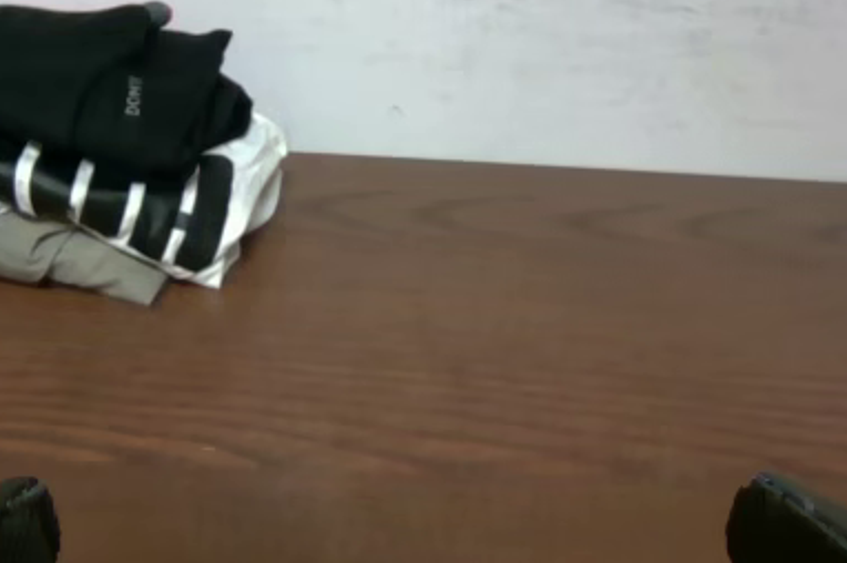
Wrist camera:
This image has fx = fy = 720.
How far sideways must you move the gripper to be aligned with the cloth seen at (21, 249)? 8.2 in to the left
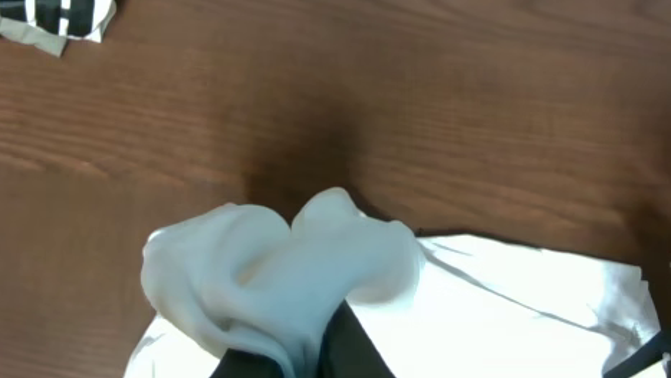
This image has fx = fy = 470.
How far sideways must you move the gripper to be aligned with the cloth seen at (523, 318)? 7.2 in to the right
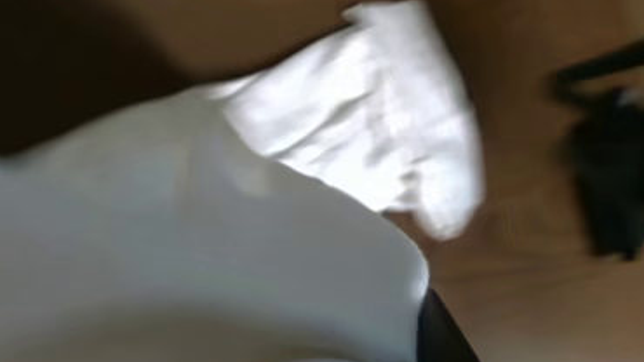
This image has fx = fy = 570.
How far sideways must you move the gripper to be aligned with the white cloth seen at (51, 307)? 4.7 in to the left
